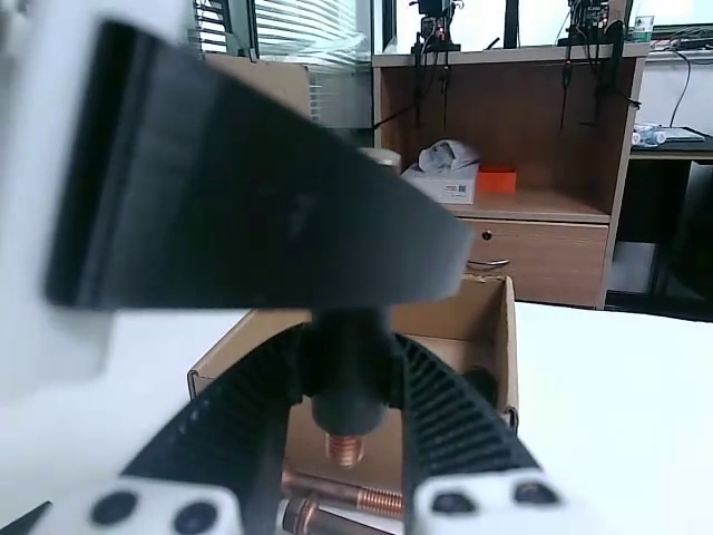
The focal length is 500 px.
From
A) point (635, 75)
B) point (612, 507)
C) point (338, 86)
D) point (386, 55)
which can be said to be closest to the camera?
point (612, 507)

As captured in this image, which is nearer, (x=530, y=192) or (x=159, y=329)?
(x=159, y=329)

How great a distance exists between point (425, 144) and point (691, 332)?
87.3cm

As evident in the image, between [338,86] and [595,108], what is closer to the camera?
[595,108]

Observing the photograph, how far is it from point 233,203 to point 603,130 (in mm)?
1056

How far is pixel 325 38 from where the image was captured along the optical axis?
4.458ft

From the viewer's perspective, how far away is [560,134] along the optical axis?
3.453ft

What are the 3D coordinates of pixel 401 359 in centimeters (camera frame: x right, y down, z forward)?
(1.1, 2.2, 11.5)

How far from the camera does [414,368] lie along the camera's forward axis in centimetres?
11.0

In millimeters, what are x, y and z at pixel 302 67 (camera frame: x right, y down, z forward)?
(-115, -437, 1141)

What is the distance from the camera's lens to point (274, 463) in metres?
0.094

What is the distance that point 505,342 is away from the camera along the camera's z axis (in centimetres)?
25.2

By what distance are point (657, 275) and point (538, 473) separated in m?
1.431

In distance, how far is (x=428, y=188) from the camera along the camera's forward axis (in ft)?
3.353

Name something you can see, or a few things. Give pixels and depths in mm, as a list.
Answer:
- sleeve (347, 390): 117 mm
- box wall (490, 322): 325 mm

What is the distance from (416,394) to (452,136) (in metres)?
1.092

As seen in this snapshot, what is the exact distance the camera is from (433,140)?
45.01 inches

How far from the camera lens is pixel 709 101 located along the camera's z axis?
4.240 ft
